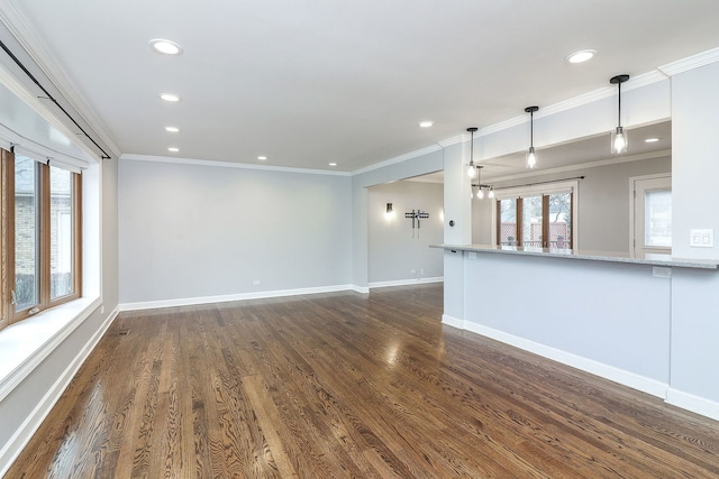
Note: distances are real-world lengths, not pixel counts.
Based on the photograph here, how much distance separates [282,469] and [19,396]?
174 cm

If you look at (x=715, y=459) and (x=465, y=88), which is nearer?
(x=715, y=459)

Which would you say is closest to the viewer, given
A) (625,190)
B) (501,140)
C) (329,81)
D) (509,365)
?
(329,81)

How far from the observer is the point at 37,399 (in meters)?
2.48

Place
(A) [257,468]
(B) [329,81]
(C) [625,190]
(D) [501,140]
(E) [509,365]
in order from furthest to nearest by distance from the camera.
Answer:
(C) [625,190] > (D) [501,140] > (E) [509,365] > (B) [329,81] > (A) [257,468]

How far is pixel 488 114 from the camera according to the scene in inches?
150

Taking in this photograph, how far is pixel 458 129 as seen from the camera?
4367mm

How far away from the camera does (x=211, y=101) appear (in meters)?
3.35

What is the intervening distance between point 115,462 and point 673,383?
12.5 feet

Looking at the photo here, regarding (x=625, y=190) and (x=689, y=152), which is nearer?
(x=689, y=152)

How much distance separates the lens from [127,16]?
6.55 ft

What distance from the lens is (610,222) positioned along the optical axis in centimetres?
611

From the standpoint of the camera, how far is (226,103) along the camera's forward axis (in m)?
3.41

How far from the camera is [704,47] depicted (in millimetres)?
2418

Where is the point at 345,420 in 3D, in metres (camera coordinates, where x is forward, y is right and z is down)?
(2.48, -0.10, 1.26)

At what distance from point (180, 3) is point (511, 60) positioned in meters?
2.16

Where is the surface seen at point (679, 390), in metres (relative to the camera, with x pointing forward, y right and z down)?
(2.65, 2.38, 1.13)

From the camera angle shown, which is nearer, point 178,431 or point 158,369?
point 178,431

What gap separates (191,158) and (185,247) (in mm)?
1518

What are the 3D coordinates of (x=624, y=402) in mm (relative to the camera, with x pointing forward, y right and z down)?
(2719, 2014, 1240)

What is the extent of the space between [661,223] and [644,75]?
381 centimetres

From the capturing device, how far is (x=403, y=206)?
8.14 meters

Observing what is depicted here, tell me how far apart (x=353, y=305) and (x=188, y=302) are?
286 centimetres
